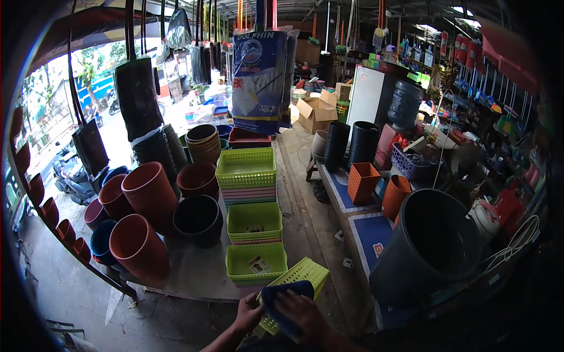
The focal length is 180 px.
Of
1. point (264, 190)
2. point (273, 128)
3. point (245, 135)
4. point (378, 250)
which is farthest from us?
point (245, 135)

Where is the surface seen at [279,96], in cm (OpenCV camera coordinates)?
(-1.0, -22.3, 46.2)

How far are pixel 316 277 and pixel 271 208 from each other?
48.5cm

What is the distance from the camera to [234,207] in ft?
2.983

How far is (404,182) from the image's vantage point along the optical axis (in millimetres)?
1085

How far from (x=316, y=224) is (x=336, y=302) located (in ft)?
2.797

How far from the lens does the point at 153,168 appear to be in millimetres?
862

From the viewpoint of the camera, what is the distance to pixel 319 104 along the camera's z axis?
358.8cm

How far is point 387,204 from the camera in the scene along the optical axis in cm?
117.6

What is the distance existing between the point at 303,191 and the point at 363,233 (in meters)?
1.127

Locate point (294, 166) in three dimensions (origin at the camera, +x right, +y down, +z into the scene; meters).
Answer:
(0.157, -0.170, 2.644)

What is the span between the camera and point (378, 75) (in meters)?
1.262

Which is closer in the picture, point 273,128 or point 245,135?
point 273,128

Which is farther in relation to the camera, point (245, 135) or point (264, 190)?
point (245, 135)

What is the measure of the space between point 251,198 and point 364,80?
1556 mm

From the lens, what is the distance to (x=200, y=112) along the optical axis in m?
2.511

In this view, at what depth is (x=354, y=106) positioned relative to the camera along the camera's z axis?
175.6 cm

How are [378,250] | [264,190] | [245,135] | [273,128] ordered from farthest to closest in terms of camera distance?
[245,135]
[378,250]
[264,190]
[273,128]

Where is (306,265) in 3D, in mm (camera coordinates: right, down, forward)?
(76, 288, 544)

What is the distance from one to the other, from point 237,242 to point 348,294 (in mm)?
1100

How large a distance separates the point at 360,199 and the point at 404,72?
132.3cm

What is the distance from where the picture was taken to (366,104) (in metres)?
1.587
